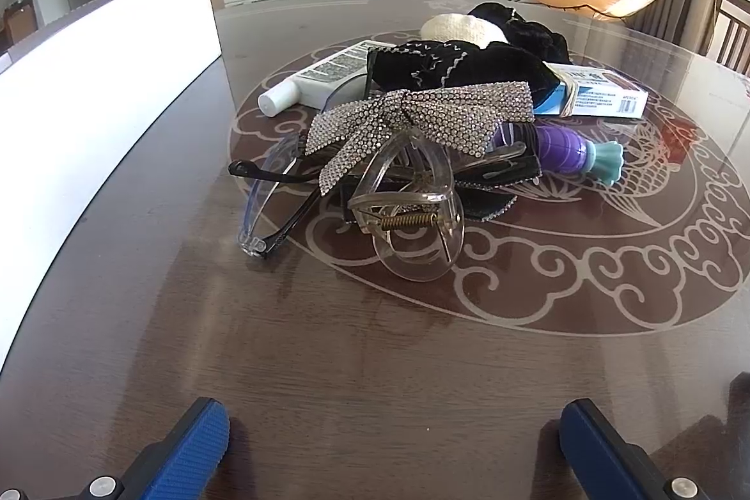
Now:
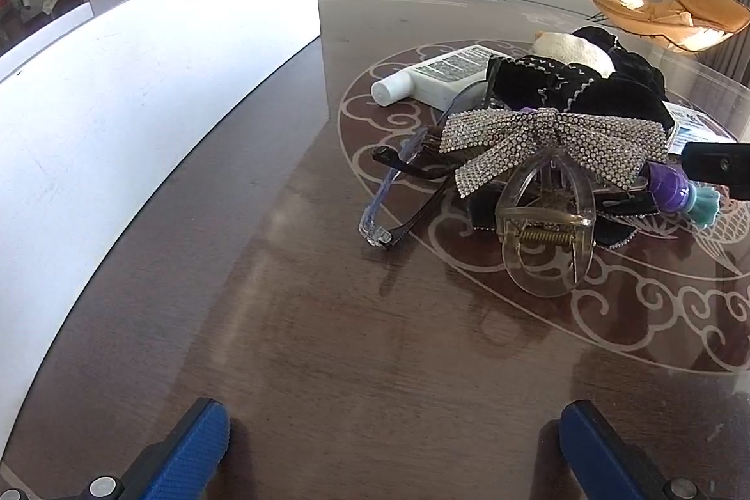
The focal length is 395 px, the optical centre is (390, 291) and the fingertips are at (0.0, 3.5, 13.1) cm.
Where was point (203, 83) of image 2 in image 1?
[104, 123]
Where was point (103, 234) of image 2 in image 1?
[26, 282]
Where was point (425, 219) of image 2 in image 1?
[302, 222]
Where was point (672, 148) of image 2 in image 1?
[575, 110]
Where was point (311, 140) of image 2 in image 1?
[205, 162]
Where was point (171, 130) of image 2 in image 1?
[78, 173]
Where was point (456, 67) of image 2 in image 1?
[341, 66]
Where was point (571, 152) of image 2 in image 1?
[422, 129]
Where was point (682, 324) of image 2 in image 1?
[589, 287]
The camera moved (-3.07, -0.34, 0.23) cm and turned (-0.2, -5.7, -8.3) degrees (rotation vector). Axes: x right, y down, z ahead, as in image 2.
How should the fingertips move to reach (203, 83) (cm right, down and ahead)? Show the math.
Same point in image 1: (104, 123)
Lens distortion: too large to triangulate
Estimated depth ~ 18.9 cm
Right of the camera ~ -11.0 cm
Down from the camera ~ -12.2 cm
Offset = (right, down, depth) - fingertips = (-11.0, -12.2, 18.9) - (0.0, 3.5, 13.1) = (-11.0, -15.7, 5.8) cm
Between the fingers? no
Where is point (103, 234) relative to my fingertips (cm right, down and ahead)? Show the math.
Same point in image 1: (26, 282)
Lens distortion: too large to triangulate
Estimated depth ~ 14.8 cm
Right of the camera ~ -13.5 cm
Down from the camera ~ -2.7 cm
Offset = (right, down, depth) - fingertips = (-13.5, -2.7, 14.8) - (0.0, 3.5, 13.1) = (-13.5, -6.2, 1.7) cm
Between the fingers? no
